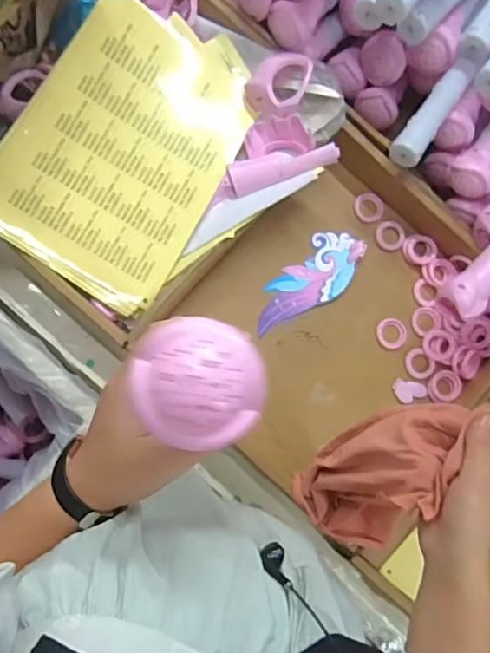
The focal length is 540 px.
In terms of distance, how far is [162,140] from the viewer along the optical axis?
63.7 cm

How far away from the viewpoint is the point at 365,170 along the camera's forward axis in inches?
27.65

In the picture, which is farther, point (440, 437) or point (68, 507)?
point (440, 437)

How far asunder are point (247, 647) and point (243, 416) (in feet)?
0.391

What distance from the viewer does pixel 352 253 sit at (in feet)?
2.293

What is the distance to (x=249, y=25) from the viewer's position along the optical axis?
684mm

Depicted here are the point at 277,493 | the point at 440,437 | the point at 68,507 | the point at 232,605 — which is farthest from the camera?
the point at 277,493

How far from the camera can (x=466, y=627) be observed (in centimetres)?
39.8

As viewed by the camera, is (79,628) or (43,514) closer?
(79,628)

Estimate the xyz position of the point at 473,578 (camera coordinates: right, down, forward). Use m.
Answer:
(0.172, 0.191, 0.408)

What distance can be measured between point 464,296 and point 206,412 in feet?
1.523

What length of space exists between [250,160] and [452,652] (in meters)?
0.517

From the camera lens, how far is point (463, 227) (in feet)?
2.260

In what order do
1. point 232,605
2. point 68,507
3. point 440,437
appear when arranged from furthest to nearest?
point 440,437, point 68,507, point 232,605

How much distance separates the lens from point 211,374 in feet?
0.698

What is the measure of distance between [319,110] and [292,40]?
0.080 metres

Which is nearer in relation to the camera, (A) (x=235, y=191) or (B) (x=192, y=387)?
(B) (x=192, y=387)

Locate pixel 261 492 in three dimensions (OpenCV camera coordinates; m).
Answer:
(0.019, 0.196, 0.627)

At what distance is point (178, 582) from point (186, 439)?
0.287 ft

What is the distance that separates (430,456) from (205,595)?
0.275m

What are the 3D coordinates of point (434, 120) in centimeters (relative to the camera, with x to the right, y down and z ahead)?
(20.3, -22.1, 63.8)

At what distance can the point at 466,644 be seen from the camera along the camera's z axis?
395mm

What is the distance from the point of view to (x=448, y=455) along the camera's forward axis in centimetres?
45.9
